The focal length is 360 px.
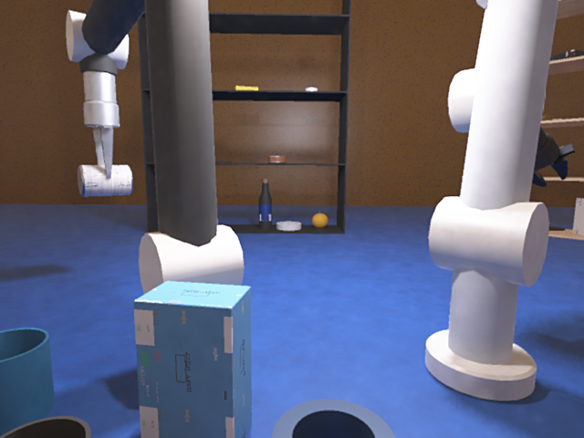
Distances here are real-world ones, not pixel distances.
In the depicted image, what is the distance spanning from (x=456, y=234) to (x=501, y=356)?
17.1cm

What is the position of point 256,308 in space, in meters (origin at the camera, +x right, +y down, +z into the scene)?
(-0.073, 0.186, 0.753)

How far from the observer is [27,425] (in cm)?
26.1

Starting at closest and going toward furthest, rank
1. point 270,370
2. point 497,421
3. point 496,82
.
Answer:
point 497,421
point 496,82
point 270,370

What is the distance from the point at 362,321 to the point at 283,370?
225 millimetres

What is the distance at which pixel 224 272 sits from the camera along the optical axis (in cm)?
47.9

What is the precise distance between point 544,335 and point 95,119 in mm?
1009

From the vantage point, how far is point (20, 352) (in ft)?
1.51

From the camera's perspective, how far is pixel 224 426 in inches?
13.70

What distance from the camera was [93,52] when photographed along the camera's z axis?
80.3cm

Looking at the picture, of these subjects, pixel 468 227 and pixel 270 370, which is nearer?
pixel 468 227

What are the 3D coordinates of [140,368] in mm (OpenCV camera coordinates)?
(-147, 145, 355)

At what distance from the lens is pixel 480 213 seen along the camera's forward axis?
0.47 meters

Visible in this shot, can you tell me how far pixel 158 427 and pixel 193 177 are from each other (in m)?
0.28

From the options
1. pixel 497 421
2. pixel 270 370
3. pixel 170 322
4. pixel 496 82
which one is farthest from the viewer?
pixel 270 370

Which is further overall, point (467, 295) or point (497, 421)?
point (467, 295)

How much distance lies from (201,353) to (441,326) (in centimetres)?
49.9

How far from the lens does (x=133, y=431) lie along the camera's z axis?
1.321 feet

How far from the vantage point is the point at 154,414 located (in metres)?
0.36

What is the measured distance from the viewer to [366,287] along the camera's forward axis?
2.921ft

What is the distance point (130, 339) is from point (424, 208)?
241.8 cm

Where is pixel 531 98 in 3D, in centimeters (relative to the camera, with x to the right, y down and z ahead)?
(29.6, -14.9, 45.0)

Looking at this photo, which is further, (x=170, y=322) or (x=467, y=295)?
(x=467, y=295)
